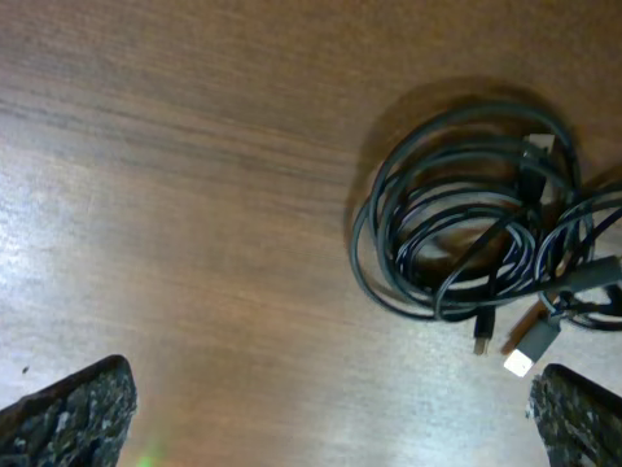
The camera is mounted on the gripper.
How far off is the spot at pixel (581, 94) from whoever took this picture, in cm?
Around 16.7 centimetres.
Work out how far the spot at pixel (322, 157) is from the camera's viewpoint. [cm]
Depth: 18.9 centimetres.
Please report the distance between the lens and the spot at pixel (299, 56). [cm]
16.9 centimetres or so.
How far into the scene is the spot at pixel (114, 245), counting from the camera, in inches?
It's 8.7 inches away.
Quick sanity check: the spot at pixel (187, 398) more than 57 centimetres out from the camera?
No.
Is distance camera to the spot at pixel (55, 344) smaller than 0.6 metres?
Yes.
